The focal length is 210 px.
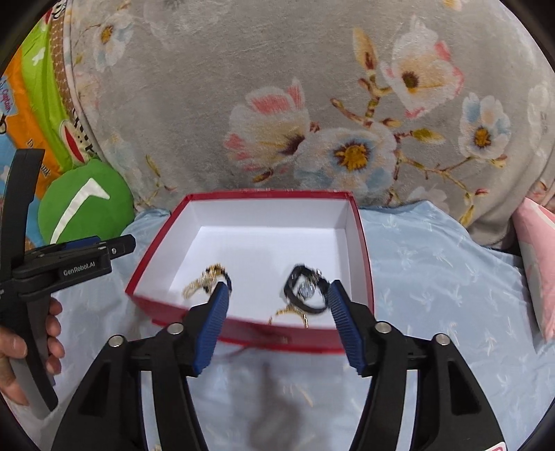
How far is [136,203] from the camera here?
58.7cm

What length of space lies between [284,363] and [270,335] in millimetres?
60

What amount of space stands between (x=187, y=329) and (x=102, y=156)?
727 millimetres

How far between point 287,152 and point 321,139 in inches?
2.88

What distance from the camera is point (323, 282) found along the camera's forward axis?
0.314 metres

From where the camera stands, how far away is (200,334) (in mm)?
73

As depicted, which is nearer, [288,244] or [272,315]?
[272,315]

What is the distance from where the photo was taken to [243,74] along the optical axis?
0.293 meters

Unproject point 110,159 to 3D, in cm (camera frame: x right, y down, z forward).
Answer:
(-51.9, -22.8, 48.1)

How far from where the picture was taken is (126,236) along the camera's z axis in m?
0.167

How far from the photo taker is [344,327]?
0.086 m

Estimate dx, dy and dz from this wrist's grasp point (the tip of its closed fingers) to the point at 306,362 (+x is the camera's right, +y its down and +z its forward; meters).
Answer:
(0.036, 0.134, 0.118)

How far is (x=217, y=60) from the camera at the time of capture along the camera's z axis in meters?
0.274

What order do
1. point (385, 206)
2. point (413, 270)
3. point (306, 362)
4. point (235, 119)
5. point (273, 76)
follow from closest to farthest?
point (306, 362)
point (273, 76)
point (413, 270)
point (235, 119)
point (385, 206)

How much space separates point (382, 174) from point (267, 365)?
16.30 inches

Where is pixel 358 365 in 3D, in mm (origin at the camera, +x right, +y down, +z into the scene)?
(29, 49, 65)

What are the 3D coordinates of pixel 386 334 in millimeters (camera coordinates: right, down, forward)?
(41, 39, 69)

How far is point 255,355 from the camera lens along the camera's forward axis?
10.16 inches

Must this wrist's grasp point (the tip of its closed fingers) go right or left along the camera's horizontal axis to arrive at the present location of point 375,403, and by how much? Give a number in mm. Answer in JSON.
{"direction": "right", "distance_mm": 26}

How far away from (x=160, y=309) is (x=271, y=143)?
0.350 meters

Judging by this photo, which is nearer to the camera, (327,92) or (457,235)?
(327,92)

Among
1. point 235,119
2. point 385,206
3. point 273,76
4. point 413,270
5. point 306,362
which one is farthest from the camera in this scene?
point 385,206

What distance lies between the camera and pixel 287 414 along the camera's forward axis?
0.187 m

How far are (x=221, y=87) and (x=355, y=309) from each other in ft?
1.307

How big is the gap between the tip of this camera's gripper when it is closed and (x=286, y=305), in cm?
20.0

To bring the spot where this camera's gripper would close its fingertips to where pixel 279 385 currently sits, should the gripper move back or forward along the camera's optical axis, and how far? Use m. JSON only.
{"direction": "forward", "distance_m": 0.092}

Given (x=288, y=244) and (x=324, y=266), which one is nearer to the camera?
(x=324, y=266)
